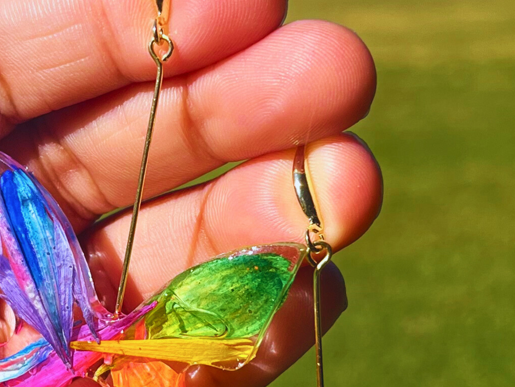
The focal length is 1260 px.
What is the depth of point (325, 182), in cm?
15.3
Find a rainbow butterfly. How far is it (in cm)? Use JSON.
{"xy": [96, 335], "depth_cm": 14.7}
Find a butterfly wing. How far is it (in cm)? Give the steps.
Location: (214, 310)
Opposite edges: (77, 348), (306, 253)
Apparent span = √((306 − 77)² + (348 − 253)²) = 248 px
Actual span ≈ 2.7 cm
Distance from the camera = focal length × actual span ÷ apparent span = 1260 × 2.7 ÷ 248 = 13.7 cm
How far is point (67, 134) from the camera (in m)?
0.164
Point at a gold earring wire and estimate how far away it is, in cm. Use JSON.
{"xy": [318, 265], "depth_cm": 14.9}
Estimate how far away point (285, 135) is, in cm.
15.5
